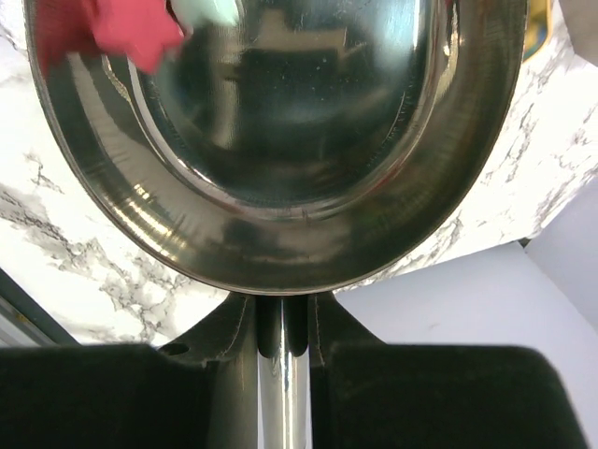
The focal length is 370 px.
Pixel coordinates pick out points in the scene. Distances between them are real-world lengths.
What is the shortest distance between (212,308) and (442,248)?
1.097ft

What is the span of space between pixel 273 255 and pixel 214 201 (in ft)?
0.090

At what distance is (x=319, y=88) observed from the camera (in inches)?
4.87

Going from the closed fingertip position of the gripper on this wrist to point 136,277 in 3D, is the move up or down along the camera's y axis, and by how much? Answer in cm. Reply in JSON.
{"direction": "down", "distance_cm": 2.7}

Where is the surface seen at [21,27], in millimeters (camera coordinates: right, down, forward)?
(-128, -91, 166)

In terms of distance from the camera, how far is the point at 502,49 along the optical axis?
107 millimetres

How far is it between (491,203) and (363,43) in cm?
42.6

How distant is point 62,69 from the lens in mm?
94

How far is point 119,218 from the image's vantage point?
0.102 meters

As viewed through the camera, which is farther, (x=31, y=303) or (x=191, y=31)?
(x=31, y=303)

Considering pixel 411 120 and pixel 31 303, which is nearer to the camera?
pixel 411 120

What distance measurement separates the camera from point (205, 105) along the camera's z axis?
0.395 ft

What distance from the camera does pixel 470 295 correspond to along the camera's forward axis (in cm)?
61.0

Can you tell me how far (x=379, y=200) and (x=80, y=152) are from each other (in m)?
0.089

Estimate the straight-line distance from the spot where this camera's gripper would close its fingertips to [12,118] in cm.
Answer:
17.4

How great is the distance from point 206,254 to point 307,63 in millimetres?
71

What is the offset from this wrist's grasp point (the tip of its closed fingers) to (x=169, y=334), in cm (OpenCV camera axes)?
(-15.5, 11.2, 29.6)

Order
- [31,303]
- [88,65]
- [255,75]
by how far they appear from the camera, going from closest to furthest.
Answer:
1. [88,65]
2. [255,75]
3. [31,303]

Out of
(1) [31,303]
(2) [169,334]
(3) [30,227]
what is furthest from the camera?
(2) [169,334]

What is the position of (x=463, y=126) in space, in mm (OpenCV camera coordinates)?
(51, -31, 114)

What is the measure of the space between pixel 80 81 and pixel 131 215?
0.038 meters

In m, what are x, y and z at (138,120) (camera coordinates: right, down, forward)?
(-0.050, -0.033, 0.113)

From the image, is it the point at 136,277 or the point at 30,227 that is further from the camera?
the point at 136,277

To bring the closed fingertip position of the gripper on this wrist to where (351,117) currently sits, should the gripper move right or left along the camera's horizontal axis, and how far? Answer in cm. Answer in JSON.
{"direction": "right", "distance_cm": 2.3}

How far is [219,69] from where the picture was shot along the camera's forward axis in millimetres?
120

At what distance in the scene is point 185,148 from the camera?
0.394 ft

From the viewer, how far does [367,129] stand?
0.126 m
